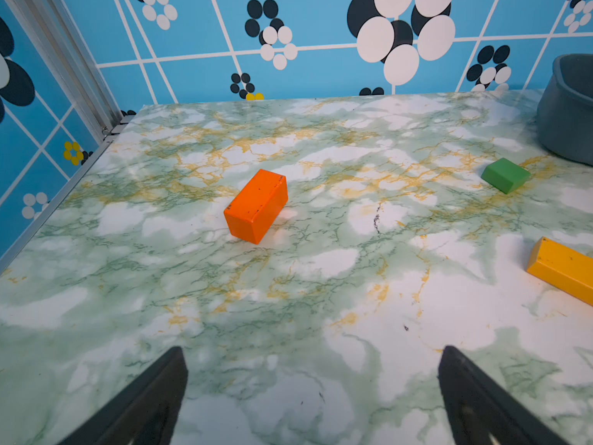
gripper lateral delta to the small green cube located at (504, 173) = 20.1 centimeters right
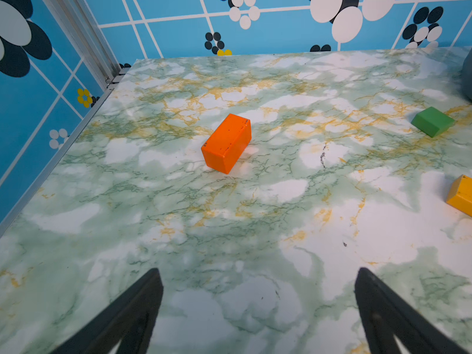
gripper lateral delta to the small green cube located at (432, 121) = 21.7 centimeters right
